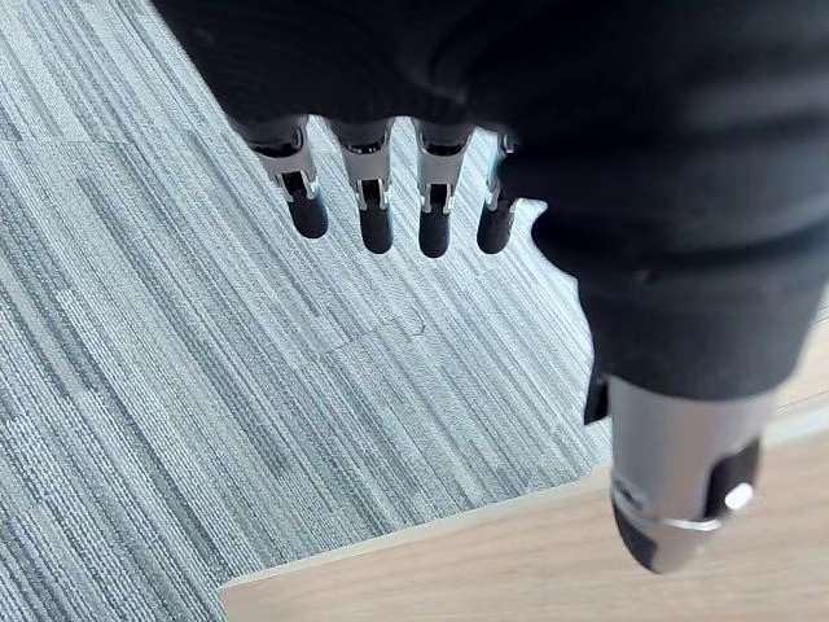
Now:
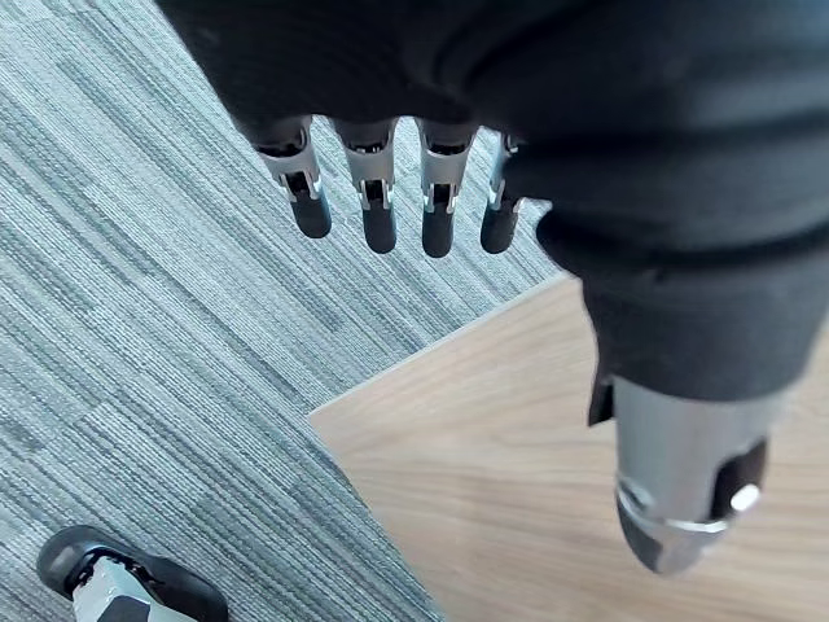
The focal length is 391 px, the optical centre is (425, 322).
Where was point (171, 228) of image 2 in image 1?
[134, 344]
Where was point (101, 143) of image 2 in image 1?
[94, 253]
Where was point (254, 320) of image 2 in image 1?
[192, 455]
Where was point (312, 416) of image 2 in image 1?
[227, 591]
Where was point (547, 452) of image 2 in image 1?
out of view
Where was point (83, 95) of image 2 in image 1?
[93, 209]
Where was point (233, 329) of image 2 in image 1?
[164, 463]
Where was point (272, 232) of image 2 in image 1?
[240, 361]
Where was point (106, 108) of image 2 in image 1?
[112, 224]
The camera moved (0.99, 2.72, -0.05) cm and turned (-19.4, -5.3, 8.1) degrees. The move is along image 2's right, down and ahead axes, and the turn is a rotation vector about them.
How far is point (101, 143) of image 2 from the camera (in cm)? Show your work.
Match in image 1: (94, 253)
Lens distortion: small
With the camera's turn undone = (94, 253) rotated by (19.4, 5.3, -8.1) degrees = (107, 163)
Disparity in y = 163 - 143 = 20 px
Pixels from centre = 163 - 322 = -159 px
Depth = (focal length * move down - pixels from centre * move ahead) / disparity = (391 * 2.72 - (-159) * (-0.05)) / 20 = (1063.52 - 7.95) / 20 = 1055.57 / 20 = 52.8 cm
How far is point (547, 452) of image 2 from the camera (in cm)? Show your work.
Match in image 1: out of view, so can't triangulate
Depth ≈ 21.5 cm
